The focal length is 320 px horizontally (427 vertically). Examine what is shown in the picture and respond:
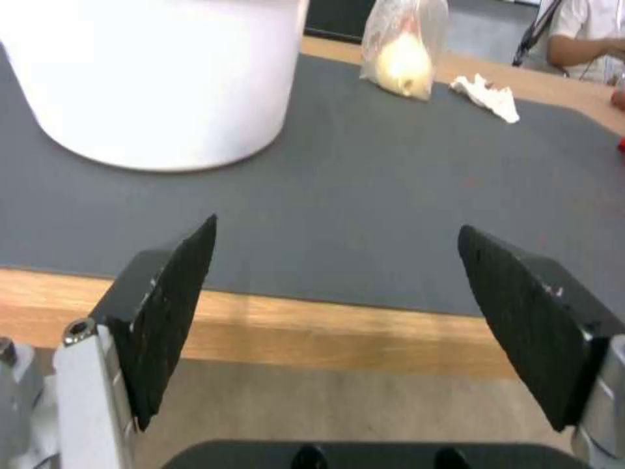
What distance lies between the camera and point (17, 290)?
133 mm

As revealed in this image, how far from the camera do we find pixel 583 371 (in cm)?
7.4

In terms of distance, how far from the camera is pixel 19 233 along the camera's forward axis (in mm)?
151

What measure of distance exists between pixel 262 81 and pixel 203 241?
108 millimetres

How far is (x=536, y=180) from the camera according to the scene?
297 mm

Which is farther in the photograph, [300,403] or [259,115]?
[300,403]

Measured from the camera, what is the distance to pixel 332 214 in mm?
207

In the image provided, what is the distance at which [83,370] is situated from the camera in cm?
6.7

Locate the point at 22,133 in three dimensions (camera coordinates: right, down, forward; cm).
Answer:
(-18.8, -5.0, 20.3)

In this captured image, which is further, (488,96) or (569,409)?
(488,96)

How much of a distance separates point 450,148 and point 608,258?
140 mm

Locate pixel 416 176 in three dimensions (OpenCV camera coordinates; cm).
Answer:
(8.7, -3.8, 26.3)

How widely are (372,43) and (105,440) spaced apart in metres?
0.41

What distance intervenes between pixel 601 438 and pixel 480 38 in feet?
10.97

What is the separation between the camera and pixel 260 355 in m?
0.15

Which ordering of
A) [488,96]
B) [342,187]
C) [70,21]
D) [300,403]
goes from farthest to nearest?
[300,403]
[488,96]
[342,187]
[70,21]

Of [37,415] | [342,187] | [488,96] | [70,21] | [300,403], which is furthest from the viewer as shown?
[300,403]

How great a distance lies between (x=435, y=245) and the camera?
204 mm

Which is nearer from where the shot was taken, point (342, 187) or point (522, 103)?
point (342, 187)

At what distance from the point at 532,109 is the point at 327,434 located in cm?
77.4

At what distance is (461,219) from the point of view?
231 millimetres

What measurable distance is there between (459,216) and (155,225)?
0.20m

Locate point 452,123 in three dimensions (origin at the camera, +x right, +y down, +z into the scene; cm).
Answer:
(16.3, -9.9, 36.6)
